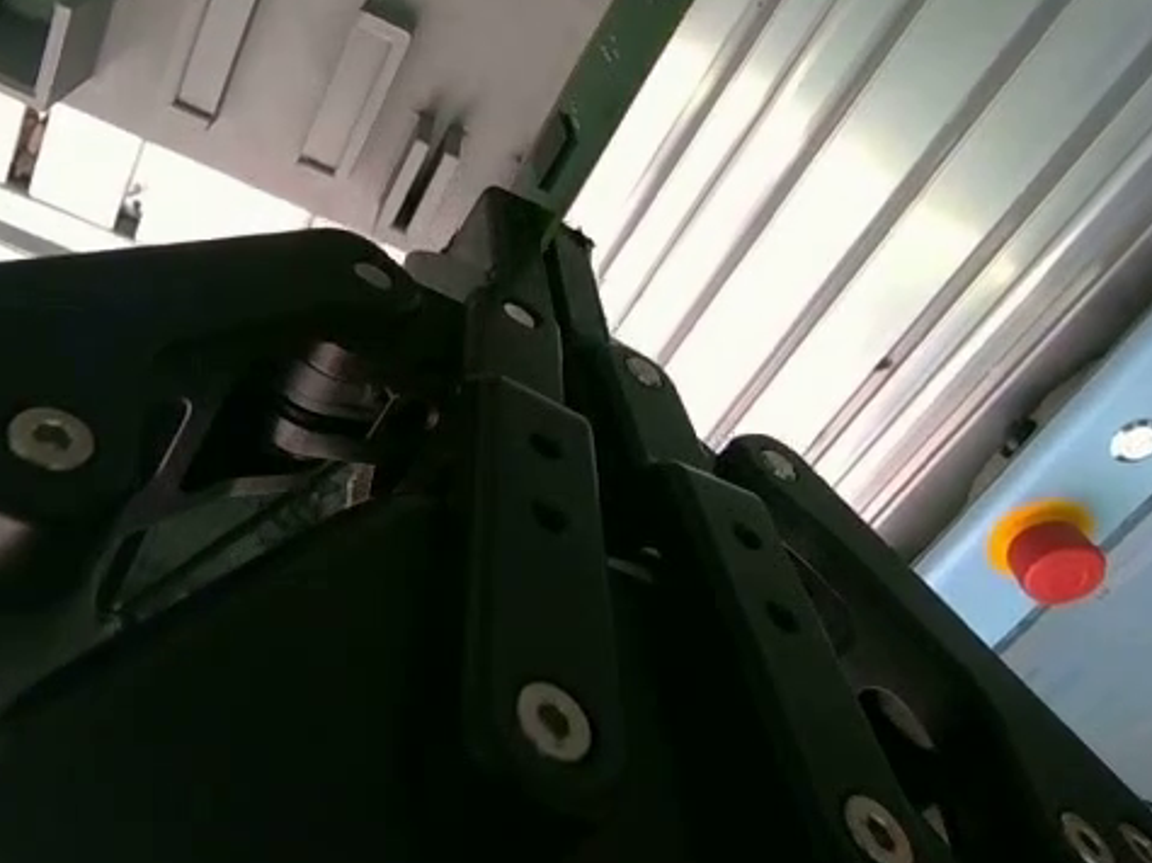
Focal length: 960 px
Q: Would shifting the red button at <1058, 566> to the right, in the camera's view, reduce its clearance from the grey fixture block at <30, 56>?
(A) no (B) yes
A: A
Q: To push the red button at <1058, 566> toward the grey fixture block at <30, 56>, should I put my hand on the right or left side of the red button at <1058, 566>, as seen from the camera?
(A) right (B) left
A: A
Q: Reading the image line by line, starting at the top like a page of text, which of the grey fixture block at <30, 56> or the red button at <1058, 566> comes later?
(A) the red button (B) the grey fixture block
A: A
